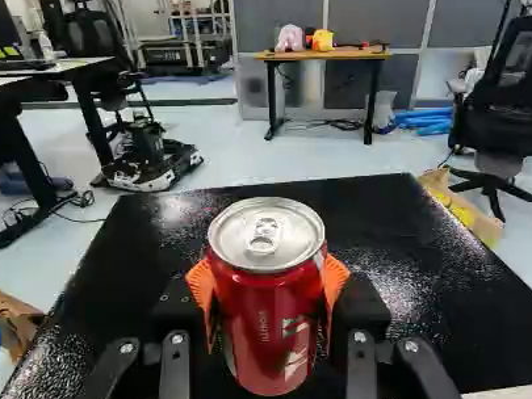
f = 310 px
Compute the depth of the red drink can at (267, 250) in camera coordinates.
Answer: 13.6 centimeters or so.
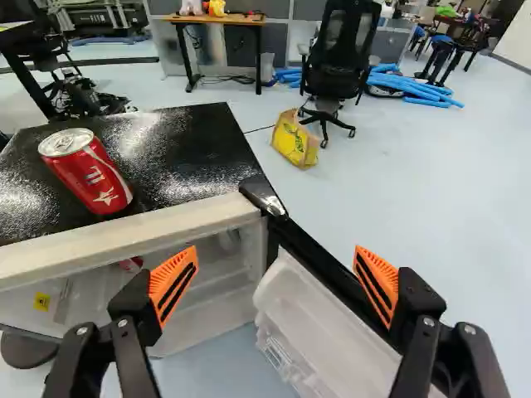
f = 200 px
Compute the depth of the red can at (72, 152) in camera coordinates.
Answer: 21.0 centimeters or so.
